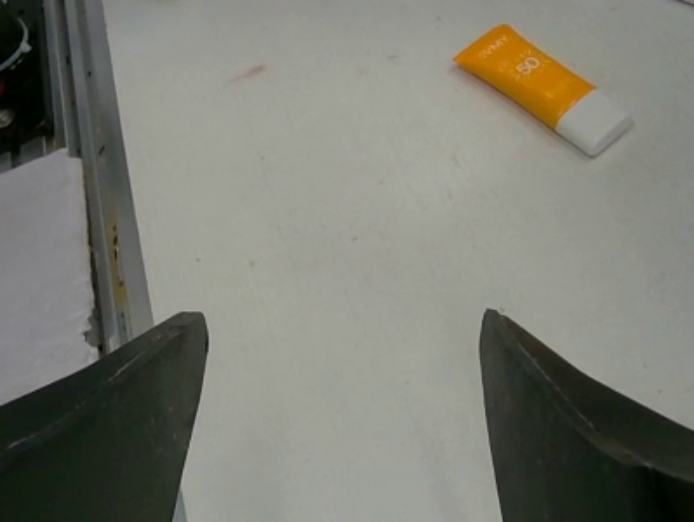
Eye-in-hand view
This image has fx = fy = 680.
> Find the depth of the point at <630, 28>. Give it in cm. Return JSON.
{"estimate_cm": 42.9}
> Which is nearer in depth, the point at <310, 359> or the point at <550, 399>? Return JSON.
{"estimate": "point at <550, 399>"}
> What distance separates the point at <46, 223> from the camera? Give it in cm. Return JSON.
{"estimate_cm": 48.3}
> Now find how far the point at <550, 399> is from the point at <505, 82>. Give it in cm. Return JSON.
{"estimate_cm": 35.4}
> From this vantage point, how far off is the point at <369, 247>? Give it in cm. Return JSON.
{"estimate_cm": 40.4}
> What's the z-distance of the point at <642, 500> from the camera? Give it in cm. Return JSON.
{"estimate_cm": 6.4}
